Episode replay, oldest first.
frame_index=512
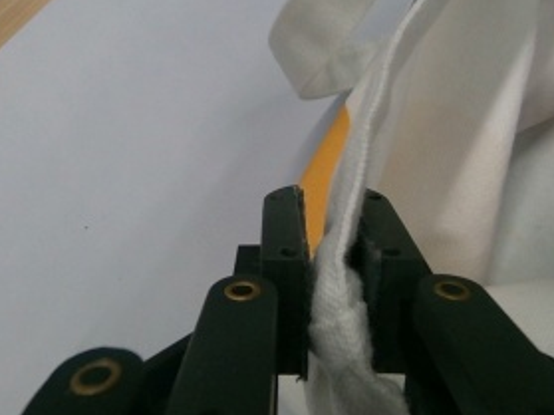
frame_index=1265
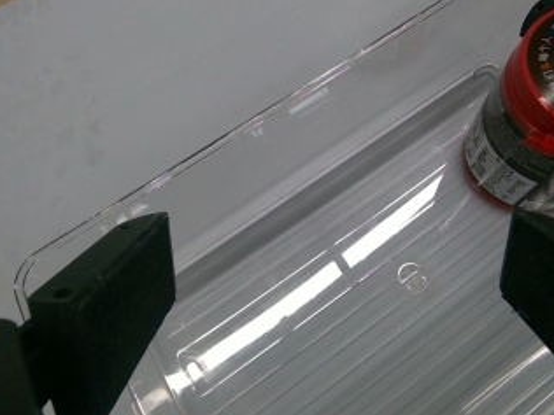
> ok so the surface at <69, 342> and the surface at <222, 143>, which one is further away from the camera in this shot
The farther one is the surface at <222, 143>.
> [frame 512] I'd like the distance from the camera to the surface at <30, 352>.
21.5 centimeters or so.
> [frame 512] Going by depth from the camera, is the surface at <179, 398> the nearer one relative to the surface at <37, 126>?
yes
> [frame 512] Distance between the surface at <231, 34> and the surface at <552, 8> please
Estimated: 17.8 centimeters.
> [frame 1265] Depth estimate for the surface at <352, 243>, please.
Depth: 19.8 centimeters.
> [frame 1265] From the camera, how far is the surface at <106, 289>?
Approximately 7.0 centimeters.
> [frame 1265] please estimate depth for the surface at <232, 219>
It's about 21.4 centimeters away.
